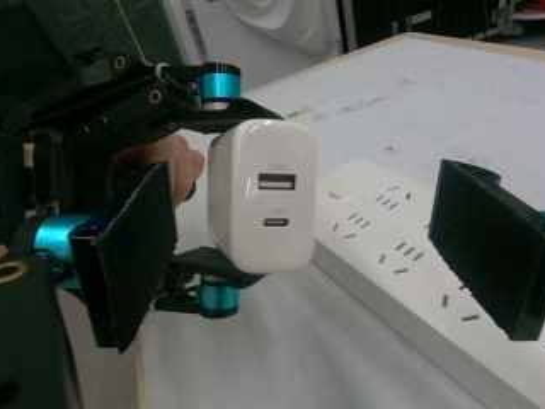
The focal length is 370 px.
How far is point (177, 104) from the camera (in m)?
0.140
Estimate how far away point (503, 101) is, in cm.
38.4
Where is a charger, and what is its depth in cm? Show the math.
Position in the image: (263, 195)
Opposite edges: (262, 120), (262, 271)
Size in pixels = 271 - 120 = 151 px
True size: about 4.6 cm
Distance = focal length * true size / size in pixels = 370 * 4.6 / 151 = 11.3 cm
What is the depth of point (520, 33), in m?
2.457
